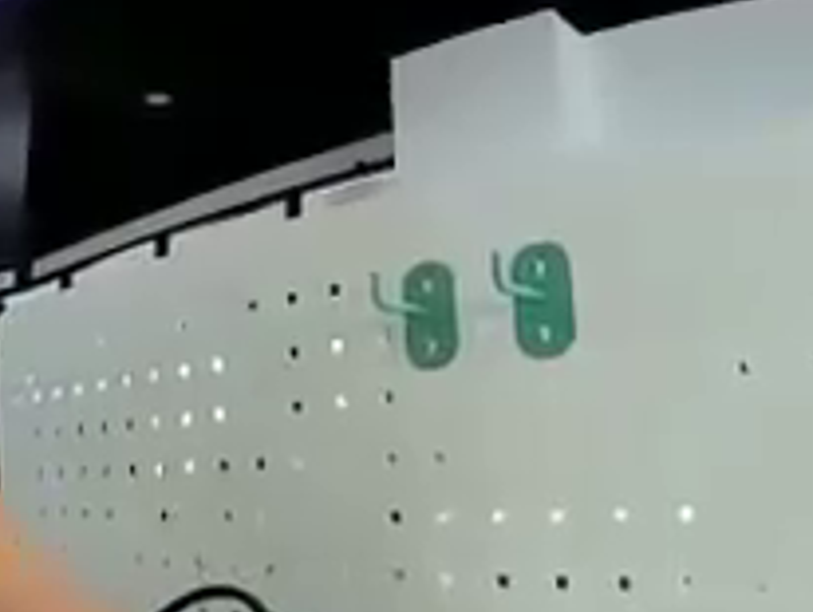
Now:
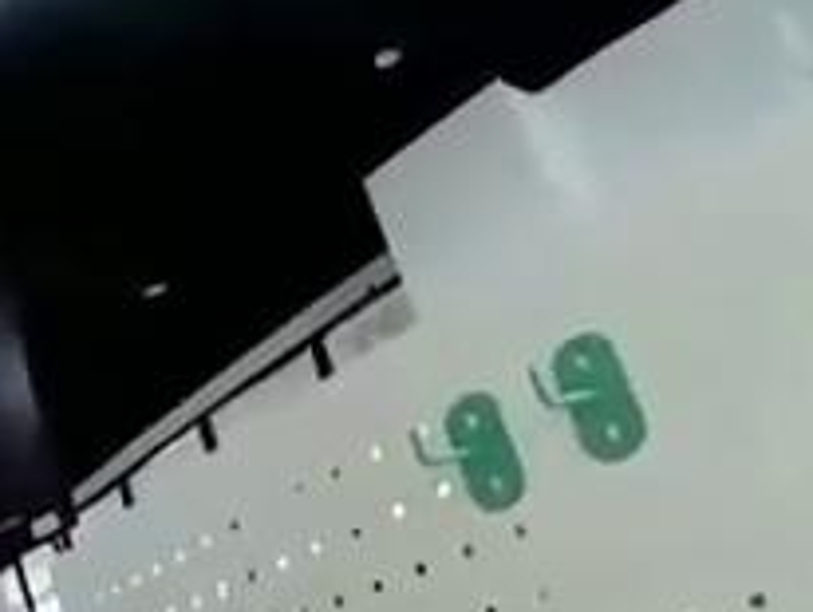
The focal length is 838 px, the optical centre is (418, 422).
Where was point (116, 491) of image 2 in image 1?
[60, 278]
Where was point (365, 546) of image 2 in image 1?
[297, 368]
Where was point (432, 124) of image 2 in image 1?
[474, 28]
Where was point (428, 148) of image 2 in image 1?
[461, 48]
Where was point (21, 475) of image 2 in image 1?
out of view
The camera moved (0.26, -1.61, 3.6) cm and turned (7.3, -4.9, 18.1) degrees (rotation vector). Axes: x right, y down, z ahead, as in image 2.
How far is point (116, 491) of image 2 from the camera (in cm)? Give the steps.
In image 1: (60, 278)
Lens distortion: too large to triangulate
Depth by eye: about 531.0 cm
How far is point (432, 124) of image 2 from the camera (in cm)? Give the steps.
In image 1: (474, 28)
Lens distortion: too large to triangulate
Depth by eye: about 309.6 cm
